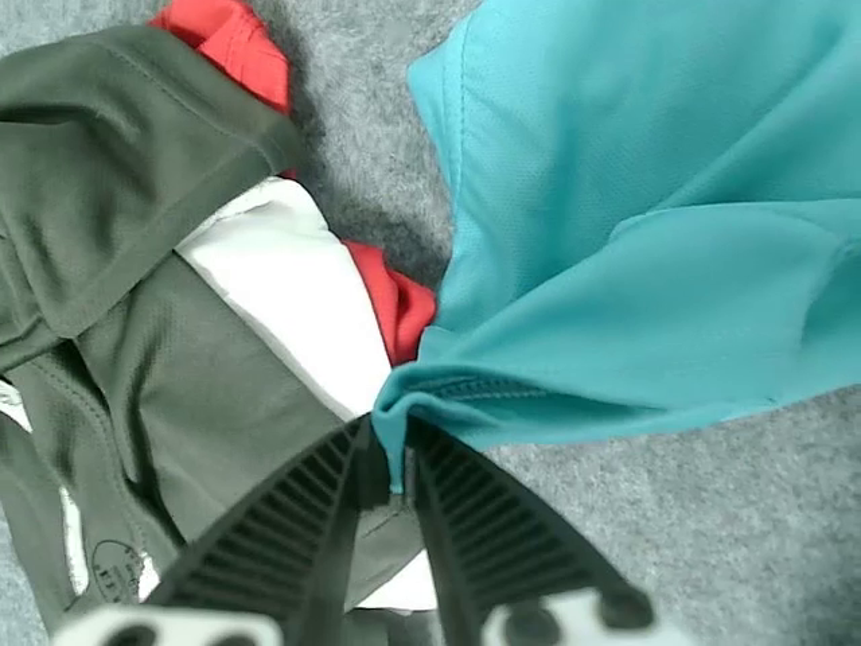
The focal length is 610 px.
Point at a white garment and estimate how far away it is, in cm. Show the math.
Location: (289, 302)
Opposite edges: (262, 338), (350, 256)
Span in the image = sqrt((350 - 262)**2 + (338 - 256)**2) = 120 px
Physical span ~ 3.3 cm
Distance = focal length * physical span / span in the image = 610 * 3.3 / 120 = 16.8 cm
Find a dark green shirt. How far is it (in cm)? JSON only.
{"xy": [121, 174], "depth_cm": 16.8}
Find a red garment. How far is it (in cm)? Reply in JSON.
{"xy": [228, 34], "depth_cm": 17.6}
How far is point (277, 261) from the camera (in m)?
0.17
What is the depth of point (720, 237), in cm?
13.1
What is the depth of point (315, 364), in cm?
16.6
